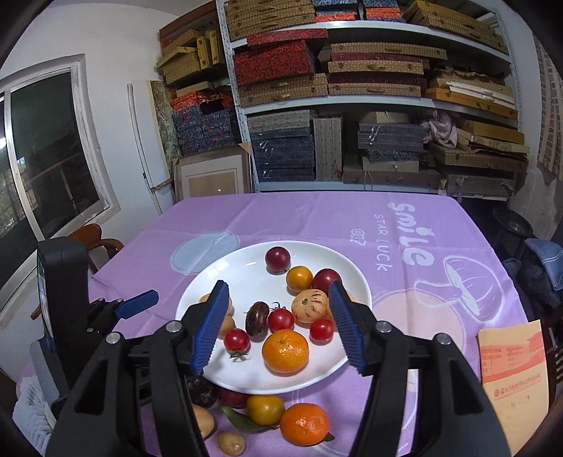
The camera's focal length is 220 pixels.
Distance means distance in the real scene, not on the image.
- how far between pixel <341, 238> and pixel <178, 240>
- 39.1 centimeters
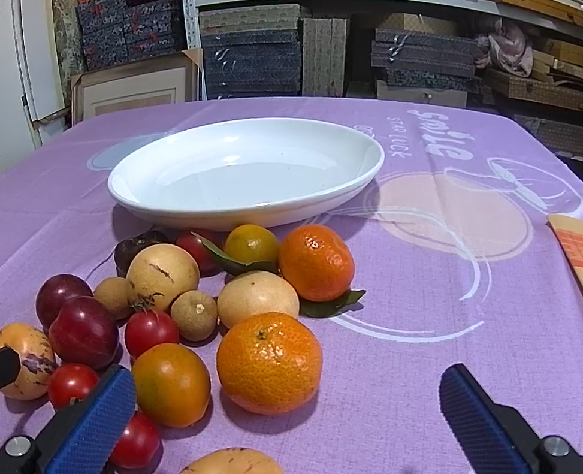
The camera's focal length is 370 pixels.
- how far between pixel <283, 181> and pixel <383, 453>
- 26.4 centimeters
